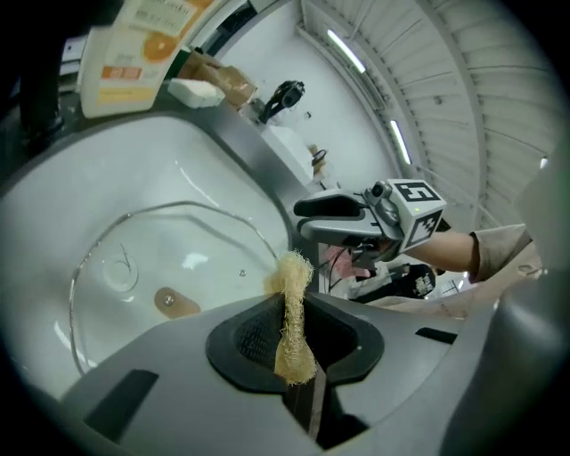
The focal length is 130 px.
1. Could you check which is nearer to the camera, the scrubber located at [292, 311] or the pot lid located at [206, 268]?
The scrubber
2. I'd like the distance from the camera to the spot at [391, 147]. Give it in cm. A rough figure will do.
314 cm
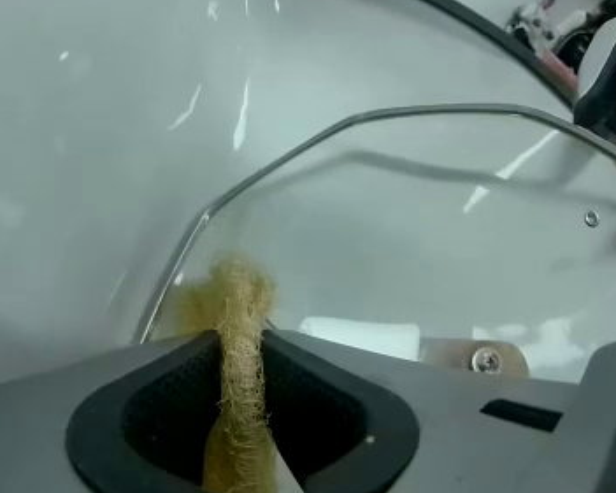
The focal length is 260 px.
3. Could you check which is nearer to the camera, the lid located at [451, 228] or the spot at [69, 207]?
The spot at [69, 207]
4. I'd like the distance from the camera to the spot at [367, 179]. Give it in cm. A rough figure will do.
19 cm
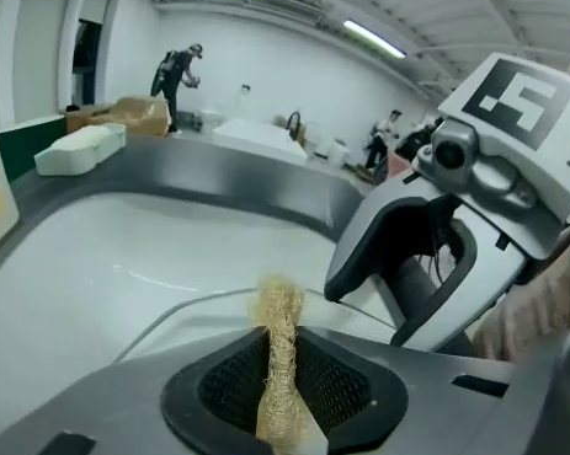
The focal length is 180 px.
5. Could you check which is nearer to the camera, the spot at [424, 103] or the spot at [134, 89]?
The spot at [134, 89]
6. I'd like the distance from the camera to the fibre scrubber located at [278, 324]. Give it in cm. A rough figure will do.
9 cm
